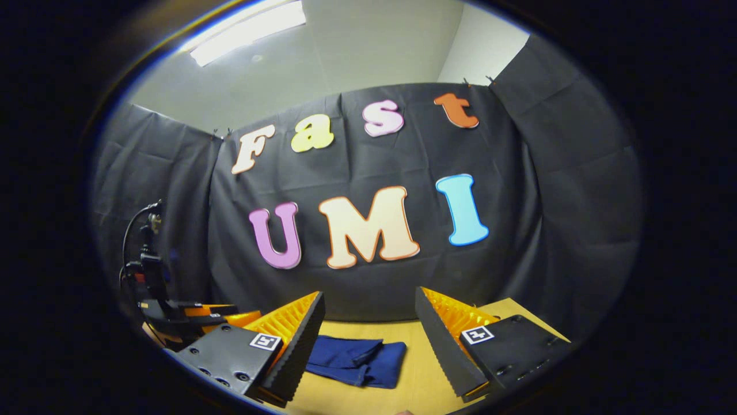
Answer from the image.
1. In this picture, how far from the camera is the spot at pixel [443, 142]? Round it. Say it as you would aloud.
seventy-one centimetres
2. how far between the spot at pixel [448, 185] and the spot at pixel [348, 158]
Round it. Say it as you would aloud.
forty-four centimetres
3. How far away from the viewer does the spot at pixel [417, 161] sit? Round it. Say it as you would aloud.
seventy-two centimetres
